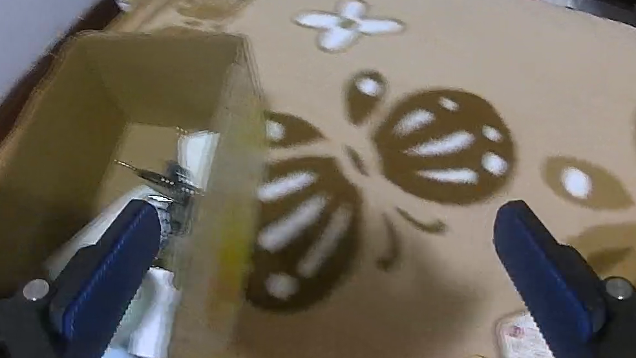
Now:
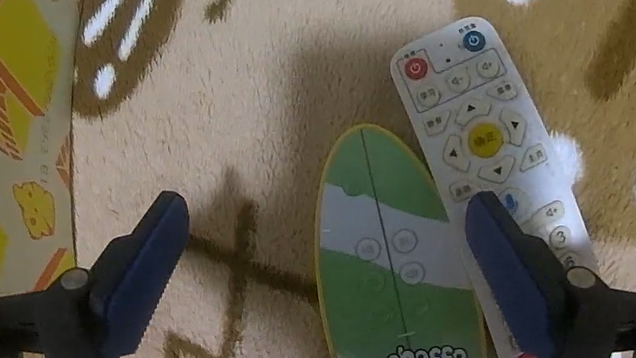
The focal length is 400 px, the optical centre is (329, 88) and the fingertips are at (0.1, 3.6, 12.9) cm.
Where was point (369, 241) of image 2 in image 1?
out of view
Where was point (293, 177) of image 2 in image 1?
out of view
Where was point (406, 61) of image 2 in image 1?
[509, 326]
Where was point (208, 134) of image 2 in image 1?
[374, 348]
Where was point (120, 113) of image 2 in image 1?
[297, 317]
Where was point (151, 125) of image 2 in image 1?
[327, 333]
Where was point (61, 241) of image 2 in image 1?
out of view
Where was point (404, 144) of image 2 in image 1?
out of view
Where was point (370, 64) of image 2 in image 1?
[489, 324]
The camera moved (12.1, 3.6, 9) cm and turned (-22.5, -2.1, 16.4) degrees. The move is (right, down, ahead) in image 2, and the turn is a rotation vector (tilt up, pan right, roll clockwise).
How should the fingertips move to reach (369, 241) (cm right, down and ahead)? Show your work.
In image 1: out of view, so can't triangulate
Estimated depth ≈ 13.1 cm
Right of the camera ≈ 1.4 cm
Down from the camera ≈ 5.3 cm
From the fingertips = (right, down, depth) - fingertips = (1.4, 5.3, 13.1) - (0.1, 3.6, 12.9) = (1.3, 1.7, 0.2) cm
Between the fingers? maybe
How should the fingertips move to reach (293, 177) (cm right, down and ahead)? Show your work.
In image 1: out of view, so can't triangulate
Estimated depth ≈ 14.9 cm
Right of the camera = (x - centre x) × depth / focal length = (293 - 329) × 14.9 / 400 = -1.3 cm
Down from the camera = (y - centre y) × depth / focal length = (177 - 88) × 14.9 / 400 = 3.3 cm
From the fingertips = (right, down, depth) - fingertips = (-1.3, 3.3, 14.9) - (0.1, 3.6, 12.9) = (-1.4, -0.3, 2.0) cm
Between the fingers? no
